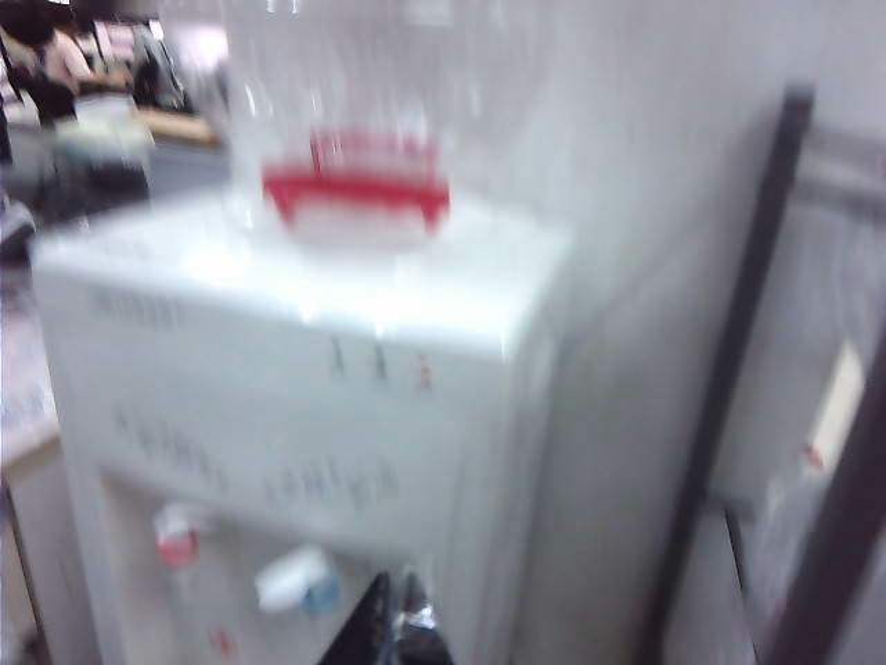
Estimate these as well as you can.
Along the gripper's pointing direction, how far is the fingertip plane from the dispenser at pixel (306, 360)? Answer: Roughly 0.215 metres
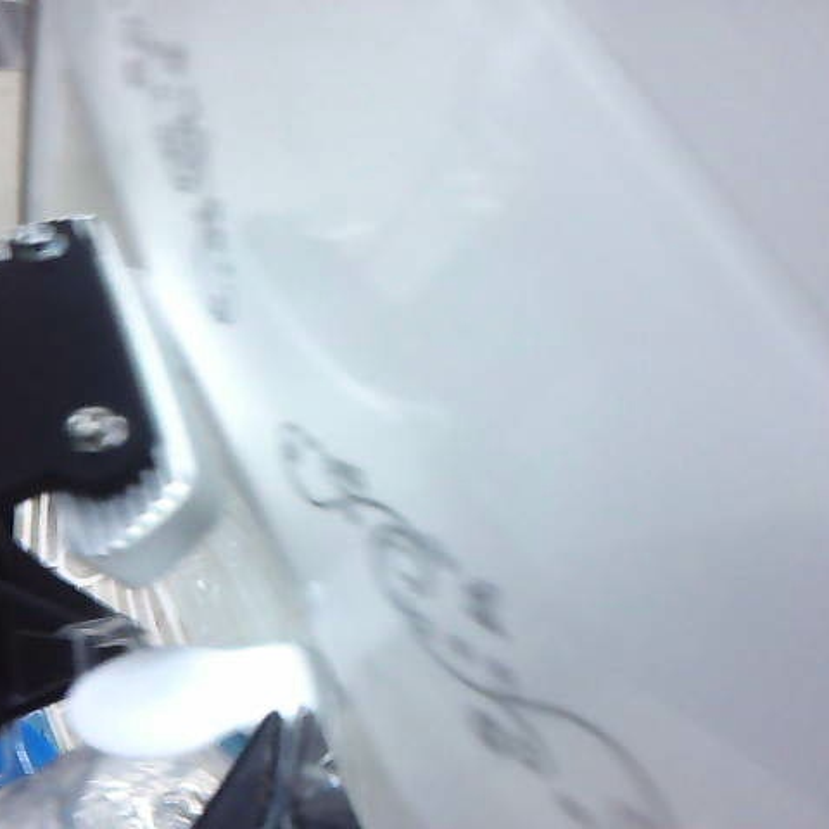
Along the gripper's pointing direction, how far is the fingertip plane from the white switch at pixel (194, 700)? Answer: Roughly 0.036 metres
